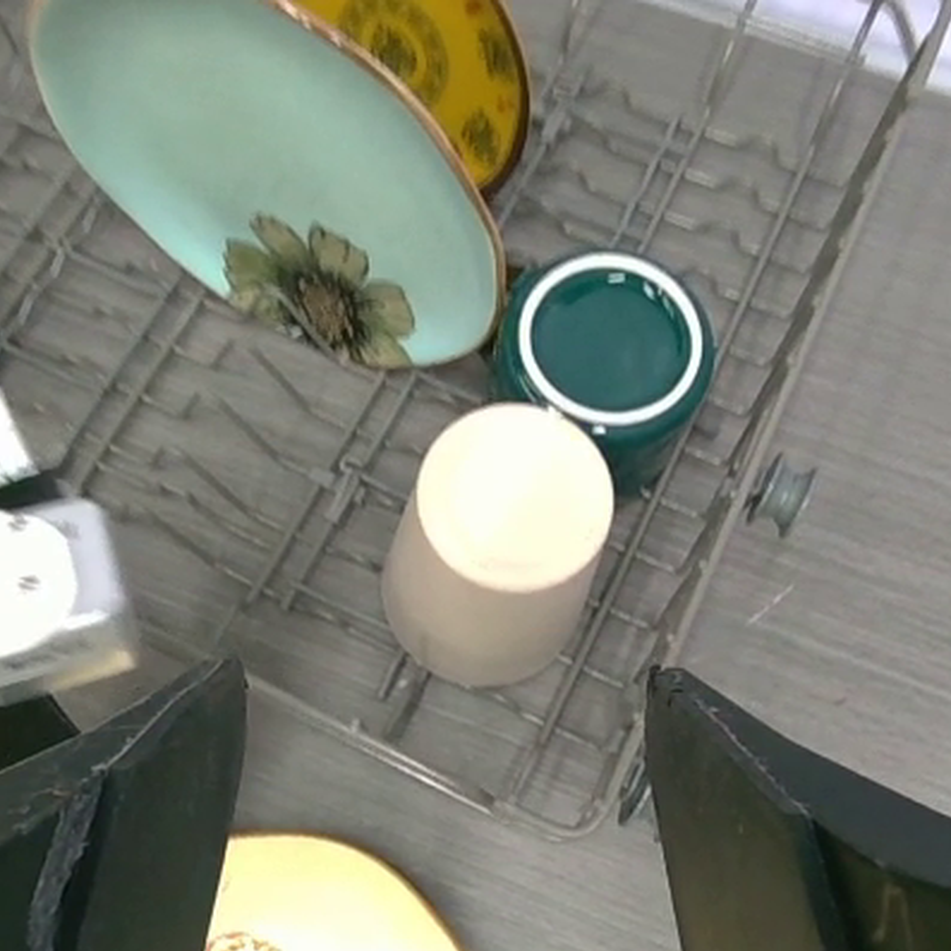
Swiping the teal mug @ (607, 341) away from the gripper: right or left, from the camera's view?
right
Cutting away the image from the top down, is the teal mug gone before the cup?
yes
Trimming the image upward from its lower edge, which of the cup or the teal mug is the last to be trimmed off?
the teal mug
